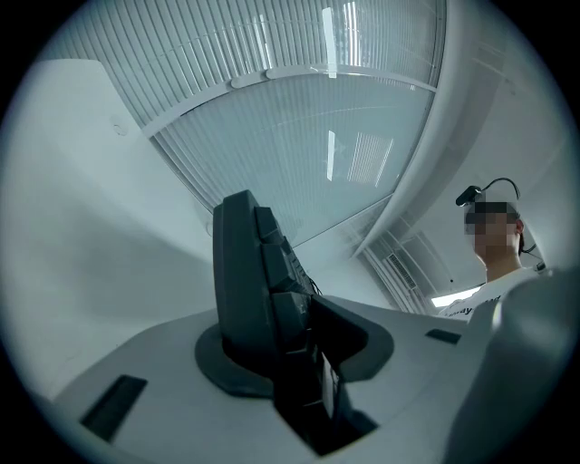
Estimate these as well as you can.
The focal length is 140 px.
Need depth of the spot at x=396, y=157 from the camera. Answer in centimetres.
80.0 centimetres or so.
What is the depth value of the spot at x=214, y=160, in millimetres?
Somewhere near 402 millimetres.
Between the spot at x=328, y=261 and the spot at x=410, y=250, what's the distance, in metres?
It comes to 1.798 metres.
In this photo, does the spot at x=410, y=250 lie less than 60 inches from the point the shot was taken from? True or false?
false
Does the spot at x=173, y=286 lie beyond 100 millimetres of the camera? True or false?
true
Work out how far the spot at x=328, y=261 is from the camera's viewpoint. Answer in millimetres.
Estimated at 2322 millimetres.
